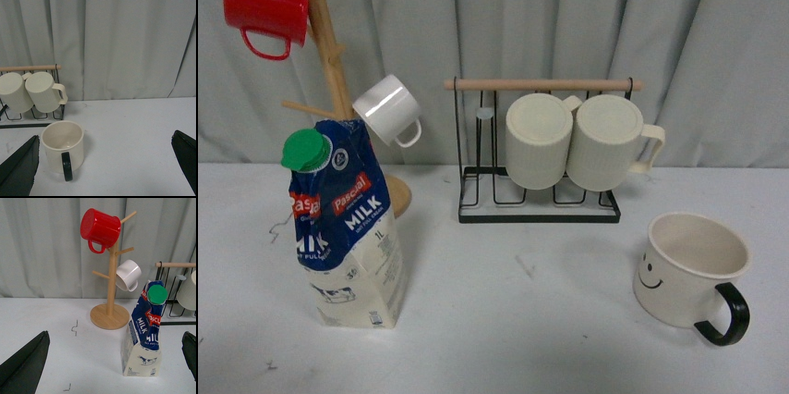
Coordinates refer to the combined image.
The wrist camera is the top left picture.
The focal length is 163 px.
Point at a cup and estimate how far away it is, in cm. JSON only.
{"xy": [63, 144], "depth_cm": 44.1}
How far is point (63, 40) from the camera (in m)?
0.48
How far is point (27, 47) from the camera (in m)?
0.50
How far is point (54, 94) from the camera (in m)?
0.44
